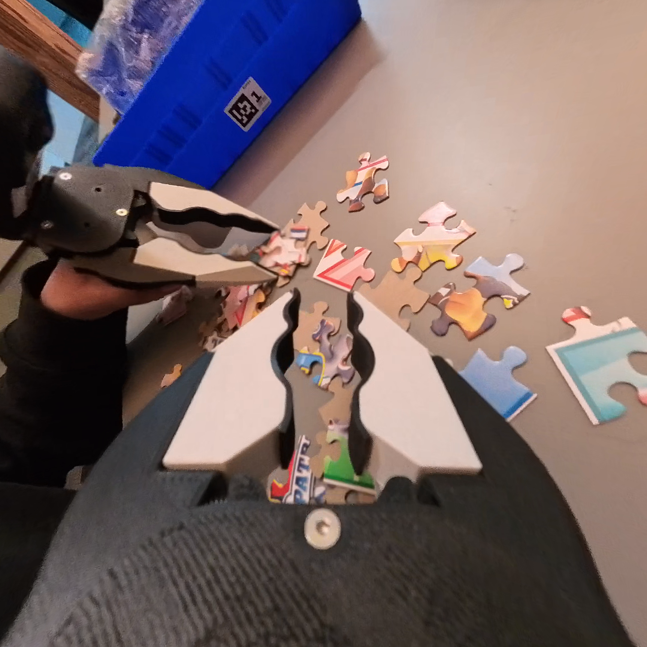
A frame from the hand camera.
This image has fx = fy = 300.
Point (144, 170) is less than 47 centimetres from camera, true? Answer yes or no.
Yes
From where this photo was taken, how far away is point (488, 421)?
7.3 centimetres
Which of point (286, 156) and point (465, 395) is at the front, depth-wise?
Point (465, 395)
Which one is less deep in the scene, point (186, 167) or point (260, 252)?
Point (260, 252)
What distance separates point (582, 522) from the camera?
12.7 centimetres
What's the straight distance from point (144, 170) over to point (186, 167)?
9.8 centimetres
